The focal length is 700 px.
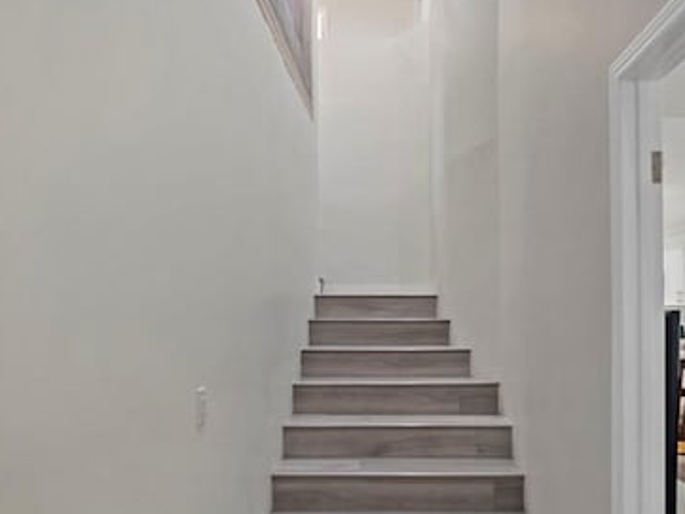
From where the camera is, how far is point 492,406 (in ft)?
12.0

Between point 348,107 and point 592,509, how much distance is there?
4.87 m

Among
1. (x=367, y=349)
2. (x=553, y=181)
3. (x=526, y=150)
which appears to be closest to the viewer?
(x=553, y=181)

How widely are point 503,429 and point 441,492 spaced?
0.51 m

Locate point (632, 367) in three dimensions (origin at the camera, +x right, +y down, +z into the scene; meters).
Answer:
(0.76, 0.29, 1.79)

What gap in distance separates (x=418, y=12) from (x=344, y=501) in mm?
4800

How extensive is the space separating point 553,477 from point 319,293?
2.98 metres

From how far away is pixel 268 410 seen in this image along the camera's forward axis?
122 inches

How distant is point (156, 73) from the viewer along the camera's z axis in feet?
5.68

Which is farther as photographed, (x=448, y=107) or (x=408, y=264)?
(x=408, y=264)

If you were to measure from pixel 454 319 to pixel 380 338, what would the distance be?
0.50 metres

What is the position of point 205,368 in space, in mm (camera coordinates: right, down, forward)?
(-401, 333, 2093)

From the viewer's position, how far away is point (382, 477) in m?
3.08

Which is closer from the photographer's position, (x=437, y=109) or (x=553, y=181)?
(x=553, y=181)

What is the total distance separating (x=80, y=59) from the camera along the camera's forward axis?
134 cm

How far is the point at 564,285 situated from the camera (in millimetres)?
2379

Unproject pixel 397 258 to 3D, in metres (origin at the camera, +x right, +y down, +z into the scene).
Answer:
(0.49, 0.02, 6.19)

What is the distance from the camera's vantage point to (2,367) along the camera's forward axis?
107 centimetres

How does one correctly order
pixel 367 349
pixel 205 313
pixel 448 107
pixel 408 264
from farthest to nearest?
pixel 408 264 → pixel 448 107 → pixel 367 349 → pixel 205 313

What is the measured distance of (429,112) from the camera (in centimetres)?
614

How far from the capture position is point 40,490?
1.15 m

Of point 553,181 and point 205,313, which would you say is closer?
point 205,313

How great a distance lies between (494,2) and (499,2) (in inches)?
10.4
